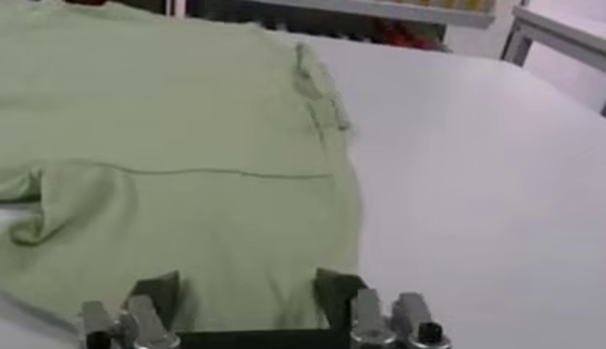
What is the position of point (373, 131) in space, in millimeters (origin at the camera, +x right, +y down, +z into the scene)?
(56, -33, 414)

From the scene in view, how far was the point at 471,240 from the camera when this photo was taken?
30.6 centimetres

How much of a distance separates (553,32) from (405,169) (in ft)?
3.602

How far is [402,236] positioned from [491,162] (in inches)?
6.60

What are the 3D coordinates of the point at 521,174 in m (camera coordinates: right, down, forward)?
(0.172, 0.001, 0.412)

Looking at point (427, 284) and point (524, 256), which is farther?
point (524, 256)

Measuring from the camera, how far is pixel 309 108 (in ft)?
1.391

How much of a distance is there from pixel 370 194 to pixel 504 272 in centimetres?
8.9

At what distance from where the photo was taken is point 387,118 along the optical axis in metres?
0.449

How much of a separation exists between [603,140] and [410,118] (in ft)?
0.740

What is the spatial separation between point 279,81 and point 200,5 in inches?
45.81

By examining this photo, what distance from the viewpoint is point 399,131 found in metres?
0.428

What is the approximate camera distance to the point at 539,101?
0.613 m

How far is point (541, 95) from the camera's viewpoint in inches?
25.35

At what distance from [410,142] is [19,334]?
12.40 inches

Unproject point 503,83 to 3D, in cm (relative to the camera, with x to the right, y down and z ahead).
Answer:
(24.6, -11.1, 65.2)

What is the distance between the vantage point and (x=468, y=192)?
359 mm

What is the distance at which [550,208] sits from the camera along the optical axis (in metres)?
0.372

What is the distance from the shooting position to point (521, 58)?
145.4cm
